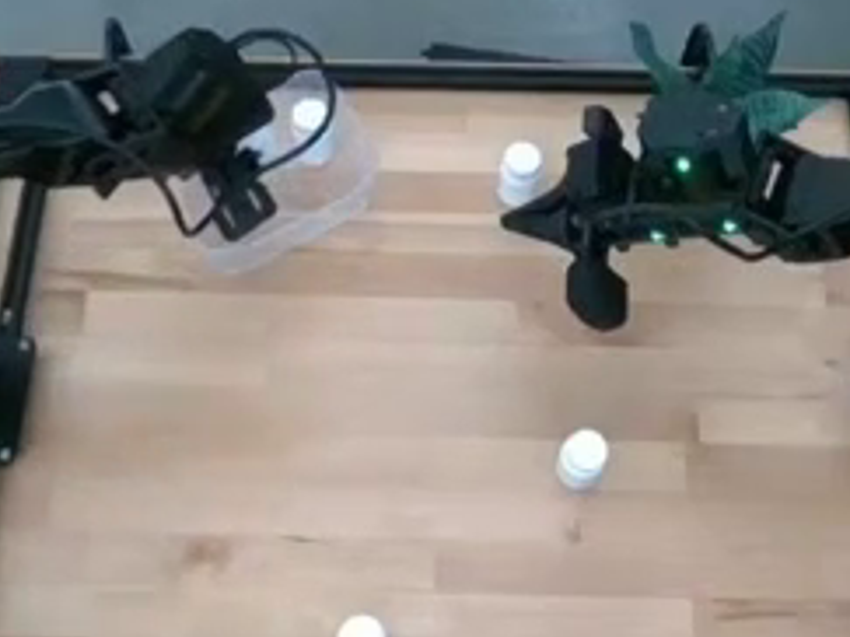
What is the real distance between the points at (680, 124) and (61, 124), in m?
0.448
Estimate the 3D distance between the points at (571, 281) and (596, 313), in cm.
3.3
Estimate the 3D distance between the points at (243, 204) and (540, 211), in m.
0.259
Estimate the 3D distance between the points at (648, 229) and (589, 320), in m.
0.086
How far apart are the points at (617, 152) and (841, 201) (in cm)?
17.0
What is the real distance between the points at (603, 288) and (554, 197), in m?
0.104
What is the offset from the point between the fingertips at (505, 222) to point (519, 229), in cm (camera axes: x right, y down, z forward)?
1.1, 0.6, -1.2
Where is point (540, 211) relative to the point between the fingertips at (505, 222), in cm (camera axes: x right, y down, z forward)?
2.8, -0.8, -1.9
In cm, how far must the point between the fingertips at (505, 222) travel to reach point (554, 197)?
5.2
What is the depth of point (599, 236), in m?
0.909
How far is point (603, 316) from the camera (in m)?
0.884
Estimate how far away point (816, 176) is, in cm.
82.1
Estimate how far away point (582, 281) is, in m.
0.868
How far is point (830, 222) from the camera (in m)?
0.795
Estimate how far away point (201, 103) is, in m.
0.867
